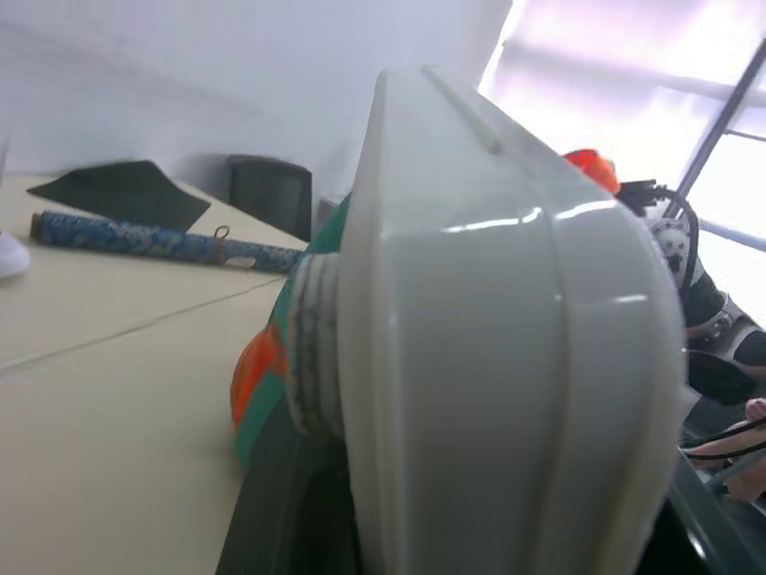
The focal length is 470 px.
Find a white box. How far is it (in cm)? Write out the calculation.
Position in the image: (503, 361)
Edges: (338, 320), (682, 320)
Apparent size = 682 − 338 = 344 px
Physical size ≈ 4.1 cm
Distance from the camera = focal length × physical size / apparent size = 470 × 4.1 / 344 = 5.6 cm
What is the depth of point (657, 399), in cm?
5.2
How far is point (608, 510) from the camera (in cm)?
5.7
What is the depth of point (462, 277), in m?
0.054
